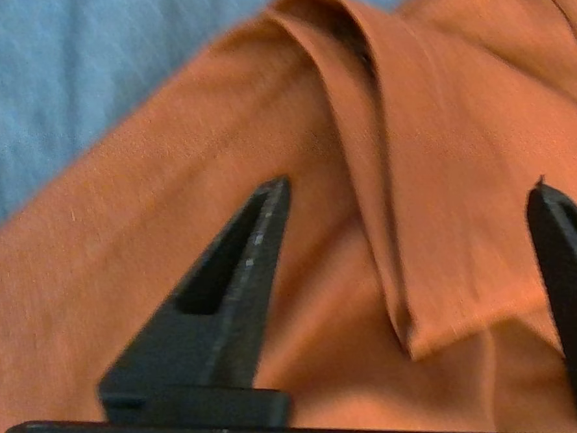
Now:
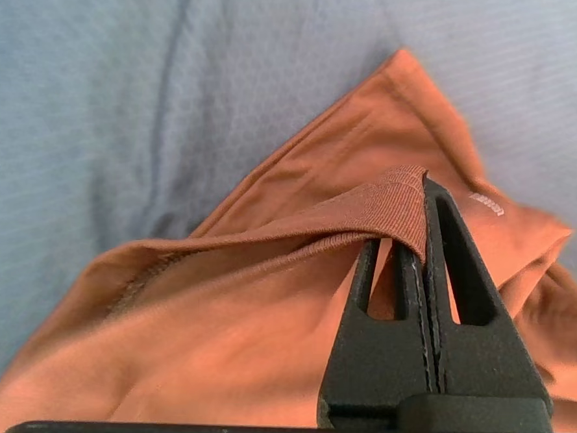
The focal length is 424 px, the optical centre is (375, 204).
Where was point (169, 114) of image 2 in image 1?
[96, 2]
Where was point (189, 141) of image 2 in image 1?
[140, 58]
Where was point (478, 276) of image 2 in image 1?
on the gripper
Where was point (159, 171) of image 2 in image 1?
[87, 117]
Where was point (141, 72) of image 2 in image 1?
out of view
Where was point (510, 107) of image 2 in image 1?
out of view
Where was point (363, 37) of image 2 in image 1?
out of view
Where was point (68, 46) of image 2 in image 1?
out of view
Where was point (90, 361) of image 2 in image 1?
out of view
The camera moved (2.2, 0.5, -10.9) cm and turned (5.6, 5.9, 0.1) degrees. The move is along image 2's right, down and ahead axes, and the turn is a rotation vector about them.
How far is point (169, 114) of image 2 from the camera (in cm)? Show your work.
Same point in image 1: (96, 2)
Lens distortion: small
Corrected for the turn = (96, 2) rotated by (-5.6, -5.9, -0.1) degrees = (42, 38)
Shift in x = 42 - 169 = -127 px
Pixels from centre = 42 - 375 = -333 px
Depth = (focal length × move right - pixels from centre × move ahead) / shift = (424 × 2.2 - (-333) × (-10.9)) / (-127) = (932.8 - 3629.7) / (-127) = -2696.9 / (-127) = 21.2 cm
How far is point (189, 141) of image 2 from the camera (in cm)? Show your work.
Same point in image 1: (140, 58)
Lens distortion: small
Corrected for the turn = (140, 58) rotated by (-5.6, -5.9, -0.1) degrees = (87, 96)
Shift in x = 87 - 189 = -102 px
Pixels from centre = 87 - 375 = -288 px
Depth = (focal length × move right - pixels from centre × move ahead) / shift = (424 × 2.2 - (-288) × (-10.9)) / (-102) = (932.8 - 3139.2) / (-102) = -2206.4 / (-102) = 21.6 cm
